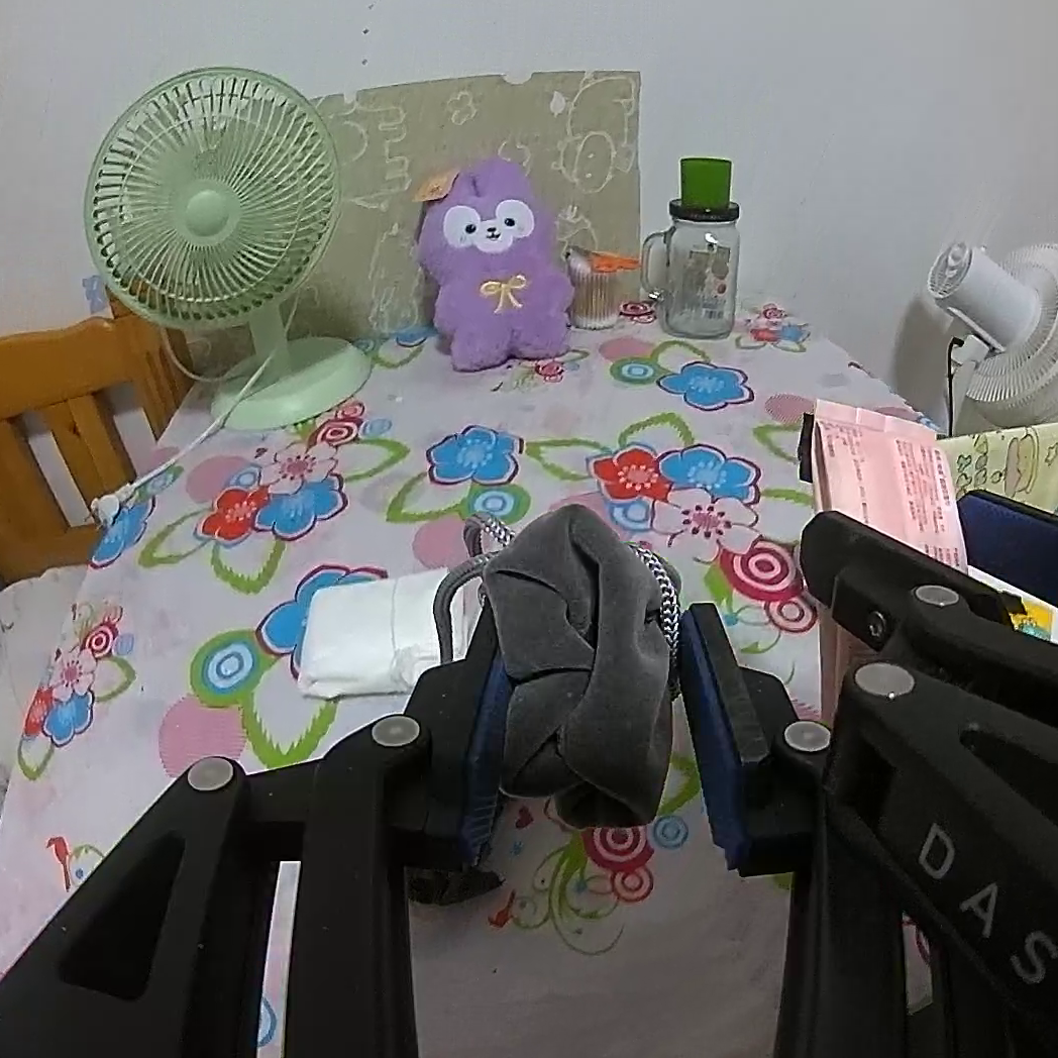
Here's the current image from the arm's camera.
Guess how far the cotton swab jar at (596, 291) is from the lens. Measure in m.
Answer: 0.651 m, roughly.
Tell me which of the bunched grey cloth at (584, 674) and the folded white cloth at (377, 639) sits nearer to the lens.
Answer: That would be the bunched grey cloth.
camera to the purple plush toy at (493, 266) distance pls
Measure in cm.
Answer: 57.3 cm from the camera.
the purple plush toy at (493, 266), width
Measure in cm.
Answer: Looks like 13.0 cm.
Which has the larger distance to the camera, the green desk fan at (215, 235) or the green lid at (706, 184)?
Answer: I'd go with the green lid.
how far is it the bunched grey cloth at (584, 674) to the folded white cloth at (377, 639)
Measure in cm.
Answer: Estimated: 22.8 cm.
